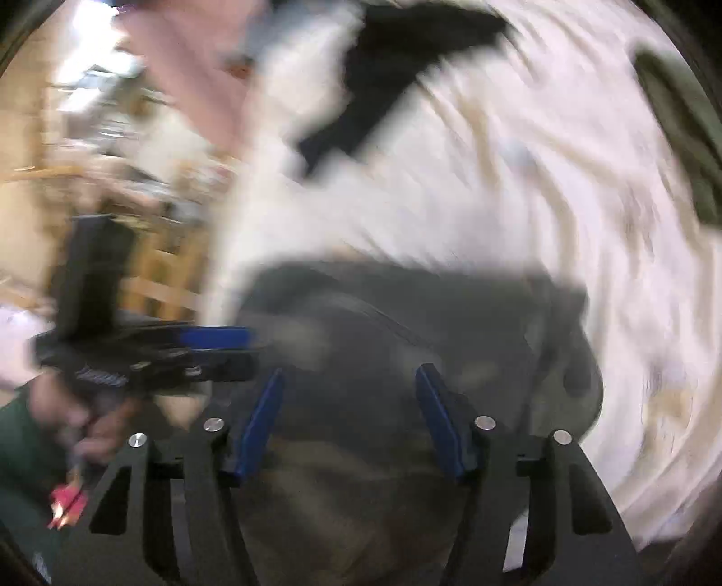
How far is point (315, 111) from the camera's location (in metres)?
0.407

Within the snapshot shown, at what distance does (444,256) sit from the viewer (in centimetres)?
21.0

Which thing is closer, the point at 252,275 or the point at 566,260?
the point at 566,260

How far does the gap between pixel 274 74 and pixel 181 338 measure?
0.525 m

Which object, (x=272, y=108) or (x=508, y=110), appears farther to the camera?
(x=272, y=108)

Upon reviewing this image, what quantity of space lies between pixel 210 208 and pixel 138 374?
203.8 cm

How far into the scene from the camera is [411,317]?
20.4cm

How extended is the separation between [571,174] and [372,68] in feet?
1.231

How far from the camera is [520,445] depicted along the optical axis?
0.068 m

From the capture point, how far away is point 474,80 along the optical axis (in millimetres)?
250

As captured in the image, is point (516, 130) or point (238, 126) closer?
point (516, 130)

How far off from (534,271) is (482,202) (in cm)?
7.6

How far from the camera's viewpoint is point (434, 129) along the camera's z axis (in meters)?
0.253

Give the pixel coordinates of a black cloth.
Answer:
(397, 59)

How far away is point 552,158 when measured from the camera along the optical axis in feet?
0.573

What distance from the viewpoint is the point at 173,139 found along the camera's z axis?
1795mm

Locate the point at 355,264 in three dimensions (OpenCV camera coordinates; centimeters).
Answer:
(0.4, -3.1, 24.5)

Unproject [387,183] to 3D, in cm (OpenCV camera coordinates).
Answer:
(3.5, -11.6, 25.9)
